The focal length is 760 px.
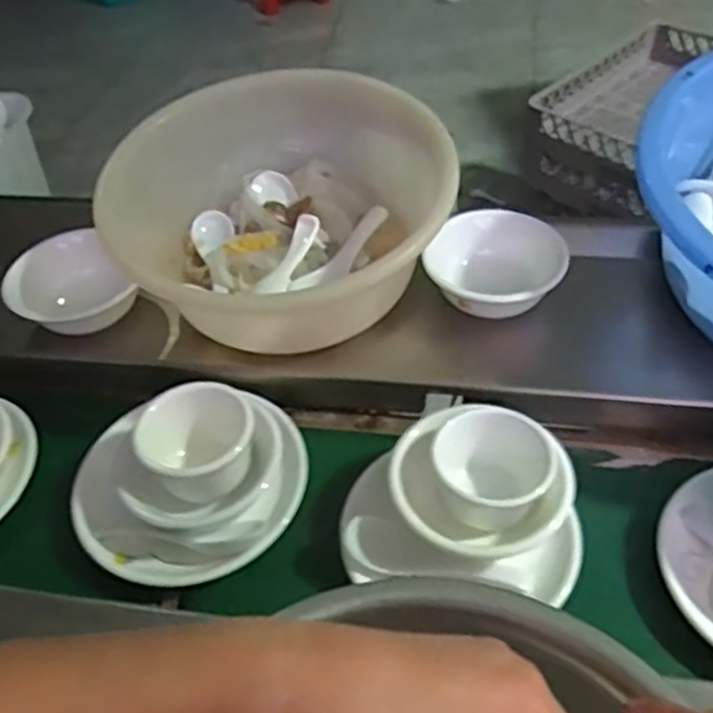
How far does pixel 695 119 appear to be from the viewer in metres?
0.590

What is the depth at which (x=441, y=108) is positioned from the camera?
2.266 m

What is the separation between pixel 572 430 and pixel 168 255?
0.356 m

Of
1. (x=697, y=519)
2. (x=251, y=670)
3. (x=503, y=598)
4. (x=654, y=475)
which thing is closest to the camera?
(x=251, y=670)

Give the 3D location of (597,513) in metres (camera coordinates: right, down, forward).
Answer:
(0.160, 0.104, 0.507)

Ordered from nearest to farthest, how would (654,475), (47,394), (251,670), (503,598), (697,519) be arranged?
1. (251,670)
2. (503,598)
3. (697,519)
4. (654,475)
5. (47,394)

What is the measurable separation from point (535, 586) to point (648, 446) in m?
0.155

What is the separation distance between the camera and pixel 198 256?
66.4 cm

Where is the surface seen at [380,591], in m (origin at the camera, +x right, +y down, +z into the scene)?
(0.011, 0.112, 0.363)

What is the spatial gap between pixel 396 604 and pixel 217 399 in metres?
0.235

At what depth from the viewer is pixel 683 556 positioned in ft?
1.573

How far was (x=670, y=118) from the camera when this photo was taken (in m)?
0.556

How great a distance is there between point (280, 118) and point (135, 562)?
0.408 meters

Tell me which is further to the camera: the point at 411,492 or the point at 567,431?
the point at 567,431

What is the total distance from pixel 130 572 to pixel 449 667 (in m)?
0.311

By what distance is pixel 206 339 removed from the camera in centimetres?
60.2

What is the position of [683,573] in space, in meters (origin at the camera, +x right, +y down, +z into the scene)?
(0.204, 0.136, 0.477)

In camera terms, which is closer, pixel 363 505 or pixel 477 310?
pixel 363 505

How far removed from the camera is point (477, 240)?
624mm

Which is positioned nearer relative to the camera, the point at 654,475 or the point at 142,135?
the point at 654,475

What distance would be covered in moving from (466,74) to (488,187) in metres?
0.436

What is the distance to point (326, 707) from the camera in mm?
241

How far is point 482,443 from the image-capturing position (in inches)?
20.00
